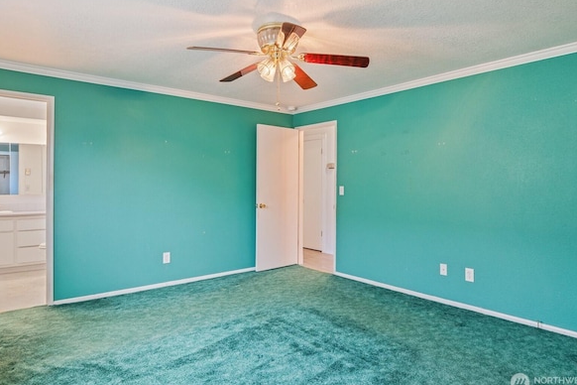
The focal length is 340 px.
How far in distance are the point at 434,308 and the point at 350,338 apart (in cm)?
116

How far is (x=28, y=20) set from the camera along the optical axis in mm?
2262

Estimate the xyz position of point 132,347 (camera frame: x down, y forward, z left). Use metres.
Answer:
(1.14, 2.52, 1.15)

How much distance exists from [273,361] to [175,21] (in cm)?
239

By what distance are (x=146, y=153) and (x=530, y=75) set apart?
12.7ft

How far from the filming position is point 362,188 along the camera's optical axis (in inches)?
168

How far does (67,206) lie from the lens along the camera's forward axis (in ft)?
11.3

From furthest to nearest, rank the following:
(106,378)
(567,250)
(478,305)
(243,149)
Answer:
(243,149) → (478,305) → (567,250) → (106,378)

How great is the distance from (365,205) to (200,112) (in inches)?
93.5

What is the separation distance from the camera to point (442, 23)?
230 centimetres

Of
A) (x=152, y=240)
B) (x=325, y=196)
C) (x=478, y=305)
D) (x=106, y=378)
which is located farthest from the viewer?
(x=325, y=196)

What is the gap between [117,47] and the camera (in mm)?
2720

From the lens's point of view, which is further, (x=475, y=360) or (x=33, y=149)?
(x=33, y=149)

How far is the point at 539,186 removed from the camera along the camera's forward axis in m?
2.89

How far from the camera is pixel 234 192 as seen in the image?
462 cm

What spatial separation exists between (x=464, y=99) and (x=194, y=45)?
8.38 ft

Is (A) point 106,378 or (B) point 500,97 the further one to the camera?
(B) point 500,97

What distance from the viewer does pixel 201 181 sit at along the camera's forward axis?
4.32 meters

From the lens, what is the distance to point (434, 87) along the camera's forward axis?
3.54m

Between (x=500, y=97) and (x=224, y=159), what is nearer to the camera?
(x=500, y=97)

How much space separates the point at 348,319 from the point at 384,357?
2.34ft

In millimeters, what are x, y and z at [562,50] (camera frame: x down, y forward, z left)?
(-1130, 2709, -2174)

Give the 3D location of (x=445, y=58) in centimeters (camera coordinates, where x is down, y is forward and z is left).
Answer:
(-117, 297, -137)
